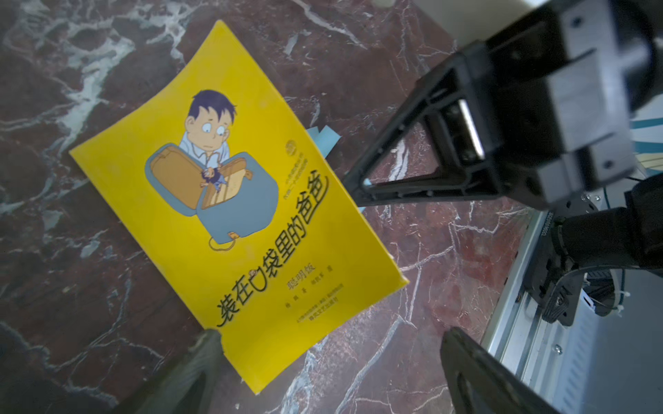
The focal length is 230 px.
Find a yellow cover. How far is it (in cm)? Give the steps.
Pixel: (236, 207)
Edges: (154, 96), (332, 330)
Span in the image = √((332 - 154)² + (330 - 96)²) = 294 px
Physical span ≈ 21.1 cm
Depth = focal length × physical span / span in the image = 230 × 21.1 / 294 = 16.5 cm
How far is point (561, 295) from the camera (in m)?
0.28
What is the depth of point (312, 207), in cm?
14.4
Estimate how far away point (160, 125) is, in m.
0.18
